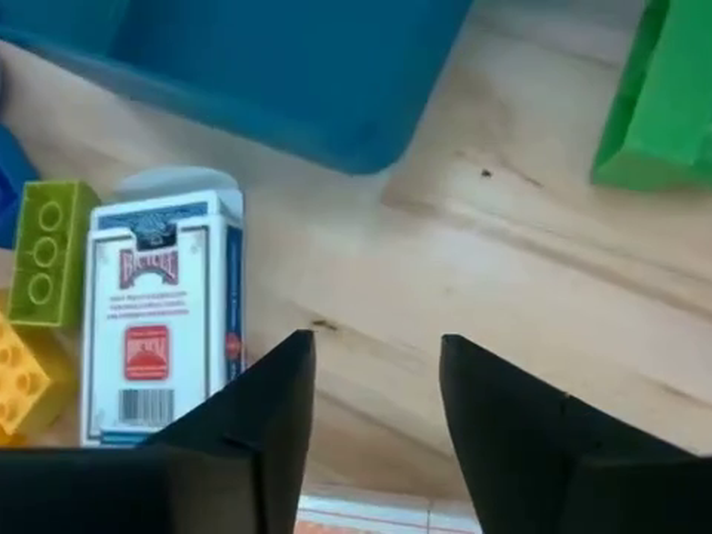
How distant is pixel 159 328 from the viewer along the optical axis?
18.7 centimetres

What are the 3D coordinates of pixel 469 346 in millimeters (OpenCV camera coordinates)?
(23, 16, 98)

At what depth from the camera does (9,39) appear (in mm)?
181

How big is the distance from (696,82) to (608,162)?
29 mm

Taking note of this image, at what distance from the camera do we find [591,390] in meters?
0.160

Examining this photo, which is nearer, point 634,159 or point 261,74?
point 634,159

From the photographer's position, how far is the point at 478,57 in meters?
0.186

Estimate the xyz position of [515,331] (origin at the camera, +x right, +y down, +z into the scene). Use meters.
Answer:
(0.055, 0.022, 0.169)

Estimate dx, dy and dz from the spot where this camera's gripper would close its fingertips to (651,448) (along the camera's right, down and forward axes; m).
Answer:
(0.031, 0.003, -0.049)

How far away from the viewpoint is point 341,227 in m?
0.192

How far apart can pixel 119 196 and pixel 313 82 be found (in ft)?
0.319

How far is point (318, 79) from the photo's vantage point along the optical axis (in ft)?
0.674

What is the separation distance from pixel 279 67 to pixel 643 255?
0.530 feet

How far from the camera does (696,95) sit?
0.137 metres

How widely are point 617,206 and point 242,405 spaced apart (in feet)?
0.486

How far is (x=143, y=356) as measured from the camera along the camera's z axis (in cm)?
18.7

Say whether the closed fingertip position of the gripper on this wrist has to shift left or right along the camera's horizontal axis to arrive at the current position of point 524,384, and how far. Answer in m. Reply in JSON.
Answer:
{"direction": "right", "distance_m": 0.022}

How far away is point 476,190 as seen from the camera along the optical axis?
0.179m

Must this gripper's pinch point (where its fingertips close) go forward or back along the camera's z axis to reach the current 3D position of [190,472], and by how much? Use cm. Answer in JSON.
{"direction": "back", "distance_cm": 7.1}

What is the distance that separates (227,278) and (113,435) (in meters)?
0.077

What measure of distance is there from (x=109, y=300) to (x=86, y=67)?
0.297ft

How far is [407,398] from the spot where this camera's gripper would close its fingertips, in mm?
73

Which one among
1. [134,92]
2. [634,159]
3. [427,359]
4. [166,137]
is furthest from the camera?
[166,137]

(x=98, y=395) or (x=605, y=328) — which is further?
(x=98, y=395)

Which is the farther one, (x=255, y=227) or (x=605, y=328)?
(x=255, y=227)

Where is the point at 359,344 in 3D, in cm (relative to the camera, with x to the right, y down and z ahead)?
(0.1, 2.9, 18.3)

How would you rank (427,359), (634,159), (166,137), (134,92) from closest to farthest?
1. (634,159)
2. (427,359)
3. (134,92)
4. (166,137)
